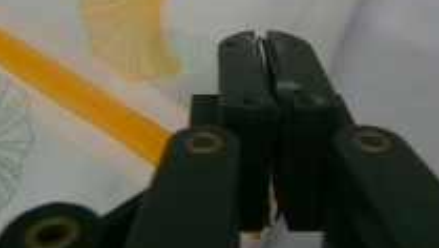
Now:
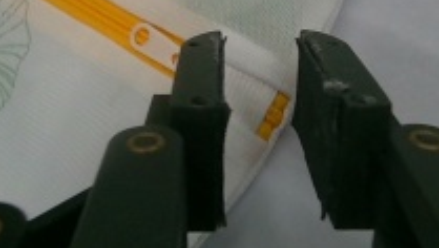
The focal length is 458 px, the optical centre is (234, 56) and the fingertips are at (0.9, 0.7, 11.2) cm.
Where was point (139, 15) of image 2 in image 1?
[134, 109]
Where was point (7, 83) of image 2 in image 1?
[12, 178]
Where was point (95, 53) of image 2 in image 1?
[93, 148]
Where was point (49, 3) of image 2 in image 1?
[49, 98]
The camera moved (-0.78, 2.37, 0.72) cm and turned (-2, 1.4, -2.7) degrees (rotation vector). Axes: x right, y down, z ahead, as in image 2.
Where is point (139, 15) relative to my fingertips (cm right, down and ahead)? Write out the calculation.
In image 1: (134, 109)
Lens distortion: small
With the camera's turn undone = (134, 109) rotated by (2, -1.4, 2.7) degrees = (121, 88)
Shift in y = 88 - 15 = 73 px
Pixels from centre = 88 - 56 = 32 px
Depth = (focal length · move down - pixels from centre · move ahead) / shift = (458 · 2.37 - 32 · 0.72) / 73 = (1085.46 - 23.04) / 73 = 1062.42 / 73 = 14.6 cm
Right of the camera = (x - centre x) · depth / focal length = (139 - 234) · 14.6 / 458 = -3.0 cm
Down from the camera = (y - centre y) · depth / focal length = (15 - 56) · 14.6 / 458 = -1.3 cm
From the fingertips = (right, down, depth) - fingertips = (-3.0, -1.3, 14.6) - (0.9, 0.7, 11.2) = (-3.9, -2.0, 3.4) cm
Would the fingertips close on that exact spot? no
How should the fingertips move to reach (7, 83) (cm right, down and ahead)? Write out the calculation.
In image 1: (12, 178)
Lens distortion: small
With the camera's turn undone = (12, 178) rotated by (2, -1.4, 2.7) degrees = (-5, 152)
Shift in y = 152 - 83 = 69 px
Pixels from centre = 152 - 56 = 96 px
Depth = (focal length · move down - pixels from centre · move ahead) / shift = (458 · 2.37 - 96 · 0.72) / 69 = (1085.46 - 69.12) / 69 = 1016.34 / 69 = 14.7 cm
Right of the camera = (x - centre x) · depth / focal length = (7 - 234) · 14.7 / 458 = -7.3 cm
Down from the camera = (y - centre y) · depth / focal length = (83 - 56) · 14.7 / 458 = 0.9 cm
From the fingertips = (right, down, depth) - fingertips = (-7.3, 0.9, 14.7) - (0.9, 0.7, 11.2) = (-8.2, 0.2, 3.5) cm
Would the fingertips close on that exact spot? no
